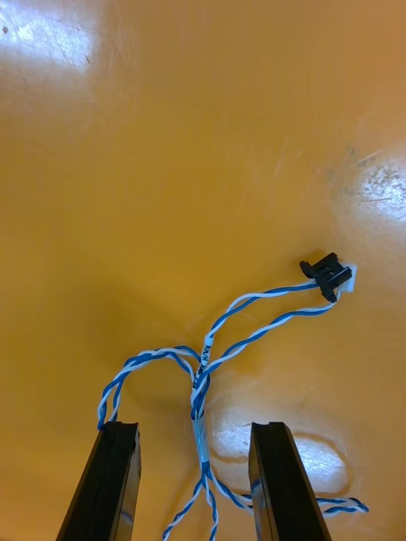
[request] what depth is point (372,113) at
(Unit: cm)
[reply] 9.1 centimetres
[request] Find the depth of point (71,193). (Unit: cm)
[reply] 9.9 centimetres
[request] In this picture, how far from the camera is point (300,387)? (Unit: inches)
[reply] 4.7 inches
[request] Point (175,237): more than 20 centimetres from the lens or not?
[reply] nope
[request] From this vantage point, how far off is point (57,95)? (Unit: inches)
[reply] 3.6 inches
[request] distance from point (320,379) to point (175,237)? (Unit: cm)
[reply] 7.1 centimetres
